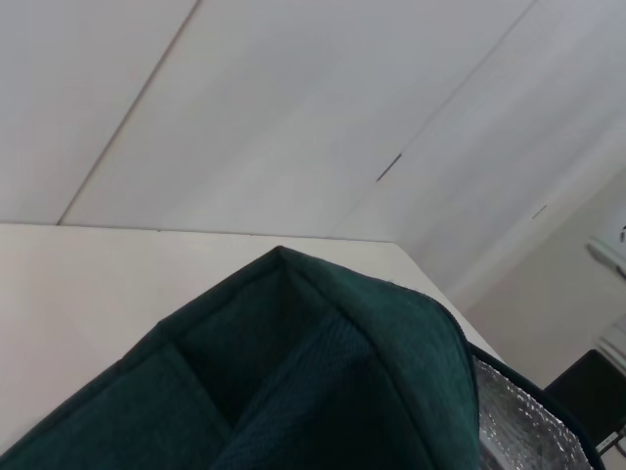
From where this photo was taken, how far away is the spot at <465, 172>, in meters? 0.88 meters
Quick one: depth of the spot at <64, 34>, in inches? 13 inches
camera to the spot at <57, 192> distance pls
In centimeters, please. 43 centimeters
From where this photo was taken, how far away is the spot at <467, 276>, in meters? 1.43 meters
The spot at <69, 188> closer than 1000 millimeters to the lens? yes
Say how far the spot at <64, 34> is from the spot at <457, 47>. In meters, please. 0.39 meters
